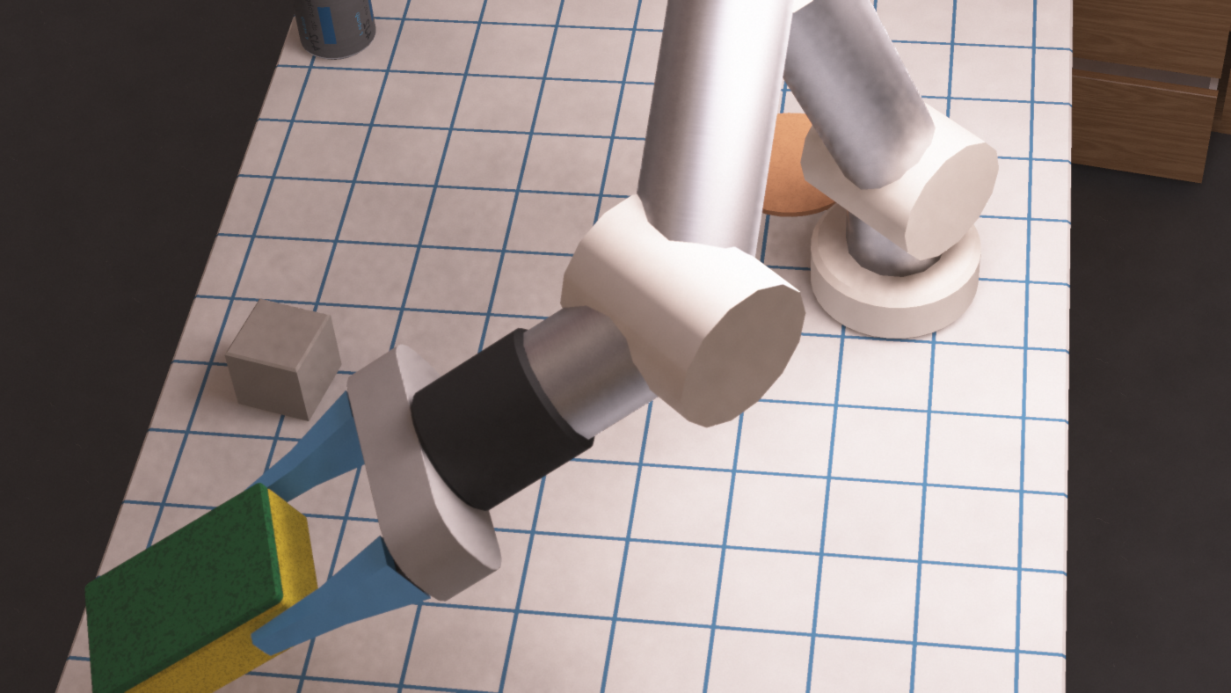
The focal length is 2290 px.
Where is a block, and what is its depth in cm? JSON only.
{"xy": [283, 359], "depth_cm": 133.6}
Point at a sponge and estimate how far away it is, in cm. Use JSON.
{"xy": [199, 599], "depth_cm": 111.2}
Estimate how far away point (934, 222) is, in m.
1.317
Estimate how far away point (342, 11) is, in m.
1.549
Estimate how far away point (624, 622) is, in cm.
125.5
